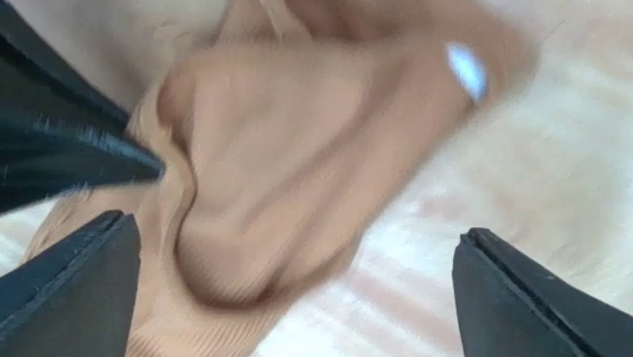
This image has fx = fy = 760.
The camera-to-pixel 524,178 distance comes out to 0.231 metres.
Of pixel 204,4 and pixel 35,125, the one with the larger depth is pixel 204,4.
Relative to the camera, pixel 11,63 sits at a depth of 0.211 metres.
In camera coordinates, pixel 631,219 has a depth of 0.222 metres.
